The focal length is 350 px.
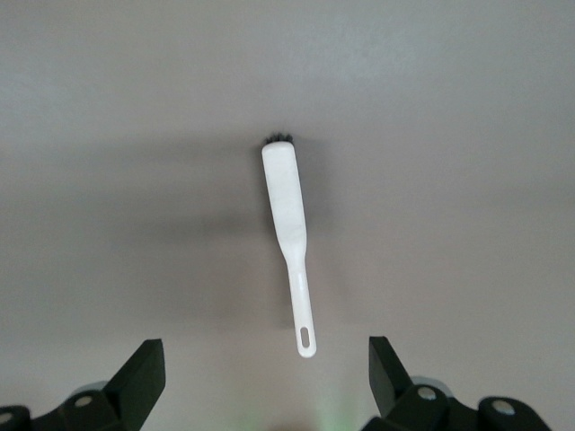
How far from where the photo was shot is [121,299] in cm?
52.4

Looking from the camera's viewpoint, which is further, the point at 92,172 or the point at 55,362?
the point at 55,362

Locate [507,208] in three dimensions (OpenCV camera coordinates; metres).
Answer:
(0.297, -0.011, 0.471)

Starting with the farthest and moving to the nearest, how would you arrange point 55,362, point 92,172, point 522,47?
point 55,362, point 92,172, point 522,47

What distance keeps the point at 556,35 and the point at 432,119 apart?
6.29 inches

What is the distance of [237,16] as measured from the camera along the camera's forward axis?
393 millimetres

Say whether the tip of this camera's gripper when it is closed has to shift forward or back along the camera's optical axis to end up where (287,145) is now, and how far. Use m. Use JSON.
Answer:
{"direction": "forward", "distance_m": 0.238}

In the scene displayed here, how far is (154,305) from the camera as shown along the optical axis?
0.528 meters

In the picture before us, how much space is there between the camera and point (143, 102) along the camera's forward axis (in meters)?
0.426

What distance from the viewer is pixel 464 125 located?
1.419 ft

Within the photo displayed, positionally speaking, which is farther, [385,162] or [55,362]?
[55,362]

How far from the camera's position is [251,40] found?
0.401 metres

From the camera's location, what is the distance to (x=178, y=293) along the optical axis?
0.521m

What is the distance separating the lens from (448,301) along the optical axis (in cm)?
52.3

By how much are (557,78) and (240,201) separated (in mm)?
418

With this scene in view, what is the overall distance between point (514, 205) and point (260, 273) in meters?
0.364

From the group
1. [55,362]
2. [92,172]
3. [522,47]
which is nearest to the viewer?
[522,47]

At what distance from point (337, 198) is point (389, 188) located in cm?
7.0

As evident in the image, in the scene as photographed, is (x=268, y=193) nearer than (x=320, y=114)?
No

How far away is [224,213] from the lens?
0.477 metres

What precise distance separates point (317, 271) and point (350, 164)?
0.532 feet

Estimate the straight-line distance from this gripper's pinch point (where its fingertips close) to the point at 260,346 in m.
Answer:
0.419

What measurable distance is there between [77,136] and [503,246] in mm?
595

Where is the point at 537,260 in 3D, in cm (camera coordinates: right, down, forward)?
(35.9, 6.4, 49.8)

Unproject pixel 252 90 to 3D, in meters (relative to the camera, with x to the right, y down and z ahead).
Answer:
(-0.046, -0.154, 0.421)

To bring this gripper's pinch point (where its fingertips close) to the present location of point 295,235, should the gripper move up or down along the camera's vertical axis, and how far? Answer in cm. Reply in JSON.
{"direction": "up", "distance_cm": 3.6}

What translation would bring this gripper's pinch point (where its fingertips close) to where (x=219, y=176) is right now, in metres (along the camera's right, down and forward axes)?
(-0.082, -0.113, 0.295)
